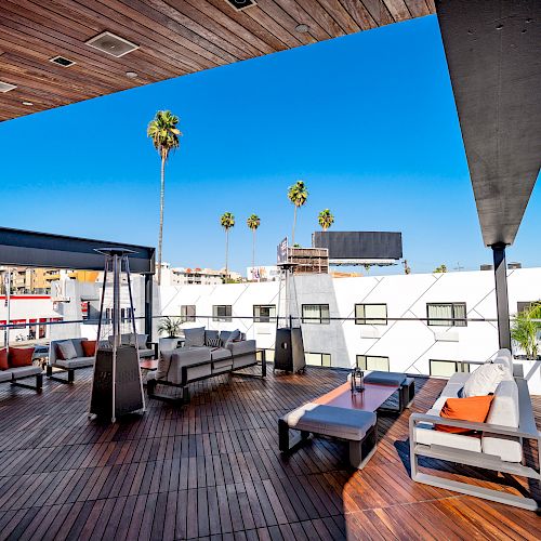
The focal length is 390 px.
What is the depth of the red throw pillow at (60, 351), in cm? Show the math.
Edges: (59, 343), (62, 360)
True size ≈ 31.9 cm
Apparent size = √((62 - 59)² + (360 - 343)²) = 17 px
Distance = focal length · true size / apparent size = 390 · 31.9 / 17 = 731.8 cm
